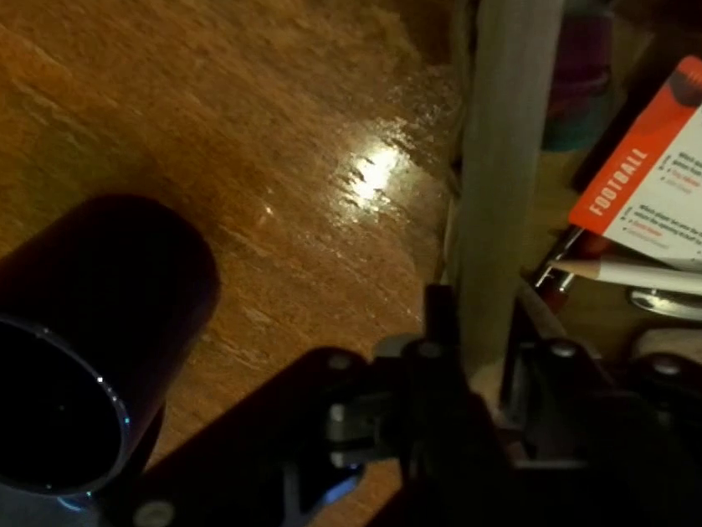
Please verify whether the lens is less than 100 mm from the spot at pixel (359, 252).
no
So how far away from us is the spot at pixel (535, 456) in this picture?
Depth: 127 mm.
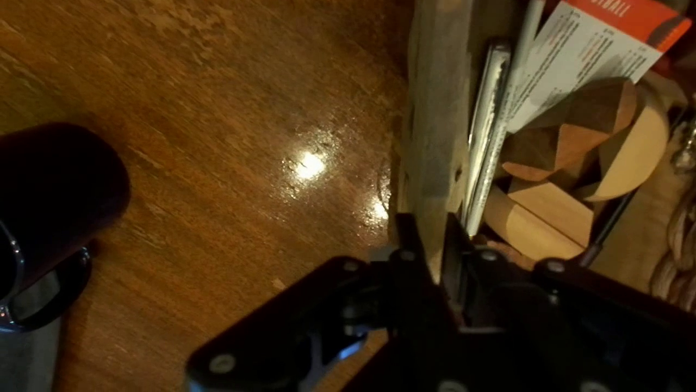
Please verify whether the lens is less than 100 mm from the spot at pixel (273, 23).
no
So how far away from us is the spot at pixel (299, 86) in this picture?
Depth: 250 mm.
